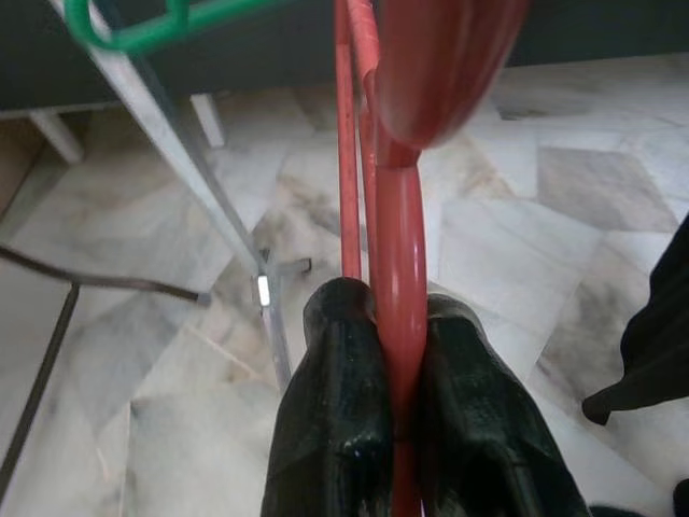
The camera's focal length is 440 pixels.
What's the camera's distance to point (157, 222)? Use m. Tell me briefly. -> I'd estimate 1.028 meters.
What's the camera's distance to point (610, 350)? Use m. Tell me briefly. -> I'd estimate 0.788 meters.
What's the camera's distance to point (657, 483)? Use m. Tell me briefly. -> I'd estimate 0.669 meters.
What's the camera's distance to point (243, 478)? Use m. Tell me briefly. -> I'd estimate 0.705 meters.
What's the camera's distance to point (389, 226)? Use m. Tell me briefly. -> I'd estimate 0.071 meters.
What's the camera's distance to point (467, 371)? Use m. Tell me briefly. -> I'd estimate 0.063 meters.
What is the distance between the camera and point (211, 478)? Use m. Tell me briefly. -> Point (211, 478) sits about 0.707 meters away.
